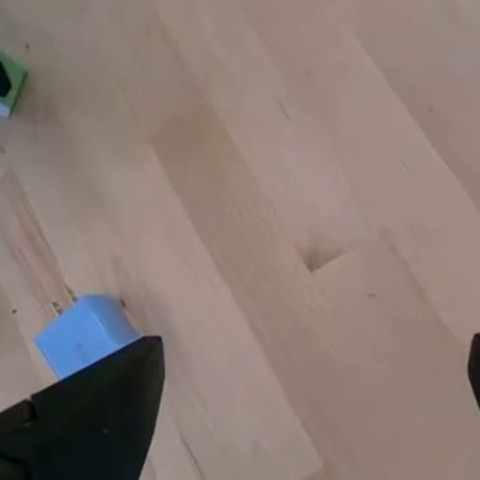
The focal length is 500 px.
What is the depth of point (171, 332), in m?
0.302
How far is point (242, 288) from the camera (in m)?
0.294
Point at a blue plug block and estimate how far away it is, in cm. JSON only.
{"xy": [89, 330], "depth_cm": 28.4}
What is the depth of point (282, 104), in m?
0.298
